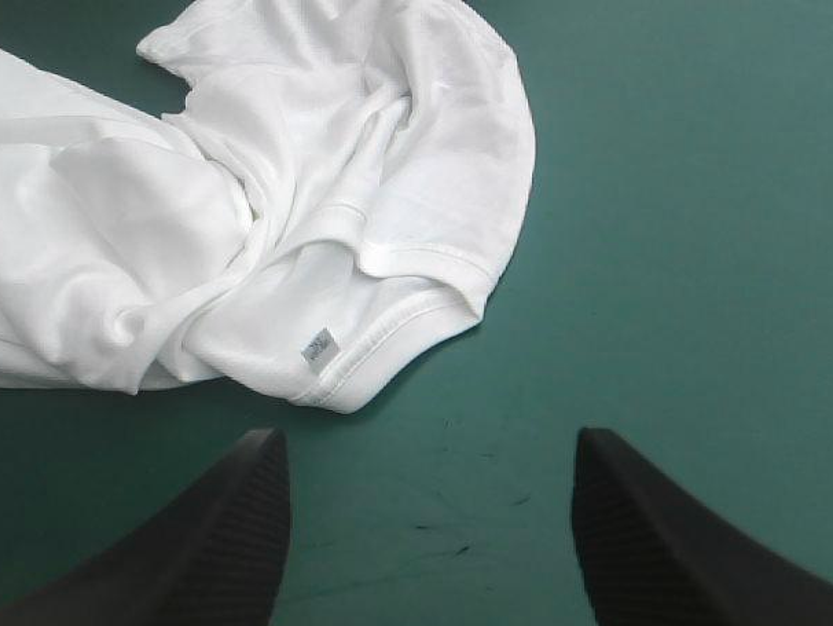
Judging by eye, the small label near (318, 348) is 320 mm from the camera.
Laterally, the T-shirt near (257, 207) lies away from the gripper tips by 89 mm to the left.
The forward distance from the fingertips along the tool axis to the T-shirt near (257, 207) is 254 mm.
Measured against the claw, the small label near (318, 348) lies left.
